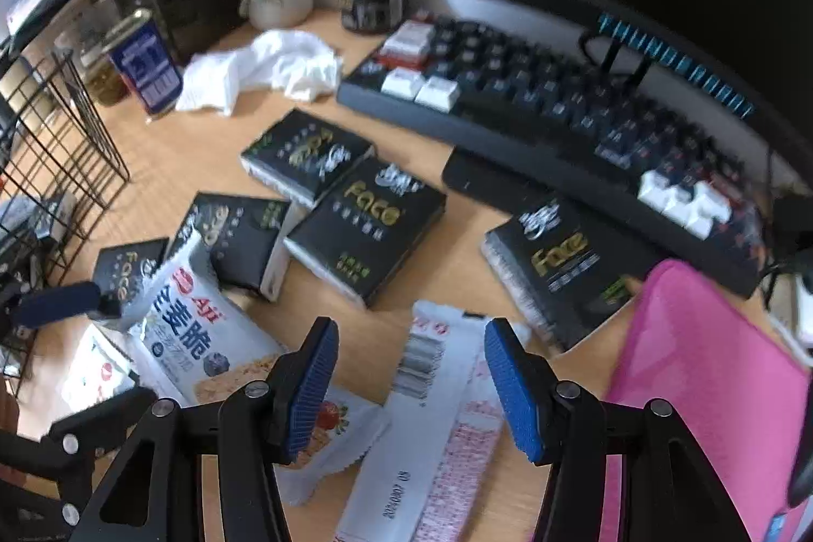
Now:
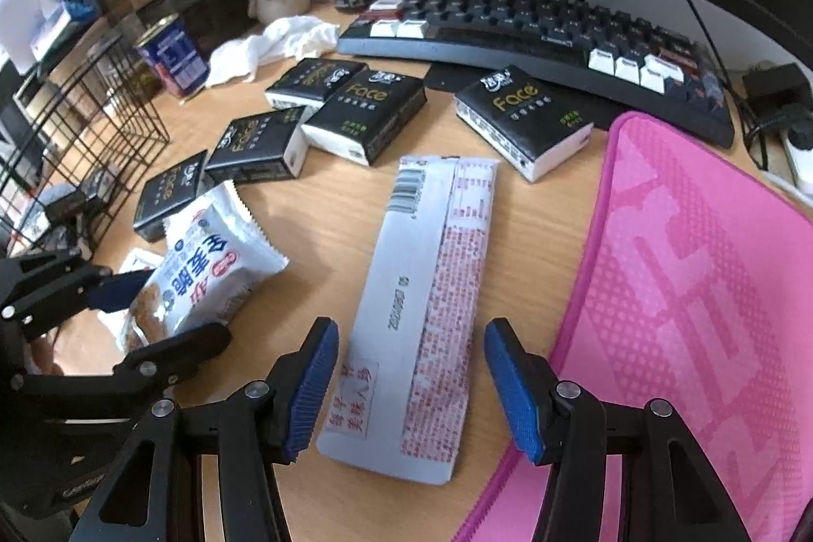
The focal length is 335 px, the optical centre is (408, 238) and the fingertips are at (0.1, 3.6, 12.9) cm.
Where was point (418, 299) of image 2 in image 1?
[417, 494]
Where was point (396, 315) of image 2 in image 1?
[392, 506]
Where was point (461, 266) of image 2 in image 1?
[465, 469]
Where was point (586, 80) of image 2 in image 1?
[631, 212]
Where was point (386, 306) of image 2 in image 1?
[383, 498]
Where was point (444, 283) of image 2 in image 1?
[446, 482]
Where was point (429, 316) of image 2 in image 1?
[425, 511]
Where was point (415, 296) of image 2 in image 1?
[414, 491]
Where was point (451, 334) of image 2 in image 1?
[444, 527]
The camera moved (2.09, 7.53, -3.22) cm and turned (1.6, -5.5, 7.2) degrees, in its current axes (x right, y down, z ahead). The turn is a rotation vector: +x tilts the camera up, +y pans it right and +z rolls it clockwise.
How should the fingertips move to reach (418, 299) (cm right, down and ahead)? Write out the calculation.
Match in image 1: (417, 494)
Lens distortion: too large to triangulate
Depth by eye: about 12.7 cm
Right of the camera = (x - centre x) * depth / focal length = (418 - 408) * 12.7 / 335 = 0.4 cm
Down from the camera = (y - centre y) * depth / focal length = (299 - 238) * 12.7 / 335 = 2.3 cm
Offset = (right, down, depth) - fingertips = (0.4, 2.3, 12.7) - (0.1, 3.6, 12.9) = (0.3, -1.3, -0.2) cm
Between the fingers? maybe
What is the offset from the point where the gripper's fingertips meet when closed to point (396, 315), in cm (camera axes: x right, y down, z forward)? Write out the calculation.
Match in image 1: (392, 506)
Lens distortion: too large to triangulate
Depth by eye: about 12.5 cm
Right of the camera = (x - centre x) * depth / focal length = (396 - 408) * 12.5 / 335 = -0.4 cm
Down from the camera = (y - centre y) * depth / focal length = (315 - 238) * 12.5 / 335 = 2.9 cm
Offset = (right, down, depth) - fingertips = (-0.4, 2.9, 12.5) - (0.1, 3.6, 12.9) = (-0.5, -0.7, -0.4) cm
Between the fingers? yes
